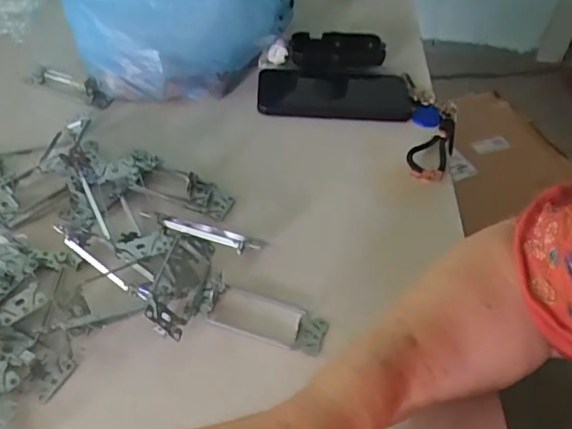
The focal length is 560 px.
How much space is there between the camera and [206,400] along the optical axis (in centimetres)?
38.0

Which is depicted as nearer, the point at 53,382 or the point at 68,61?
the point at 53,382

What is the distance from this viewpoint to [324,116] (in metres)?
0.591

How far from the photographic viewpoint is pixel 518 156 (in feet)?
3.710

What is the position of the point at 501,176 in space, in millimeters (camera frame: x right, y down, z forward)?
(438, -77, 1148)

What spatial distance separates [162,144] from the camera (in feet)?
1.716

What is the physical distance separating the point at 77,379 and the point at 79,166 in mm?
192

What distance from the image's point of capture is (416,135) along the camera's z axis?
57.8 centimetres

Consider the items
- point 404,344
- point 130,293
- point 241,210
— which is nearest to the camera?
point 404,344

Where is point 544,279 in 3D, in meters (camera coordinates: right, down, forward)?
(0.165, 0.041, 0.360)

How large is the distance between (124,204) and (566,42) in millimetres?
1715

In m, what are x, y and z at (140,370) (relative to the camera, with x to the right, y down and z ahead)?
(-0.102, 0.109, 0.392)

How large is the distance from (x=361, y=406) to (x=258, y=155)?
0.322 meters

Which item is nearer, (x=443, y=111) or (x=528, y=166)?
(x=443, y=111)

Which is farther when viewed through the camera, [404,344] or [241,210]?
[241,210]

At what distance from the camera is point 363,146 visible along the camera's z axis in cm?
57.7

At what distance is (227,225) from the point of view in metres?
0.489

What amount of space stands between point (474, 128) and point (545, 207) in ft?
2.439

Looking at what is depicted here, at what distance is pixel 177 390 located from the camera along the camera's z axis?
384 millimetres

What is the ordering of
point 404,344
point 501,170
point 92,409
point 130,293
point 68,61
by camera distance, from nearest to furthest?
point 404,344 → point 92,409 → point 130,293 → point 68,61 → point 501,170

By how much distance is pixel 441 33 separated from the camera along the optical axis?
1.889 metres

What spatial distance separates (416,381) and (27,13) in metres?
0.577

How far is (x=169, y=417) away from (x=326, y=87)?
439mm
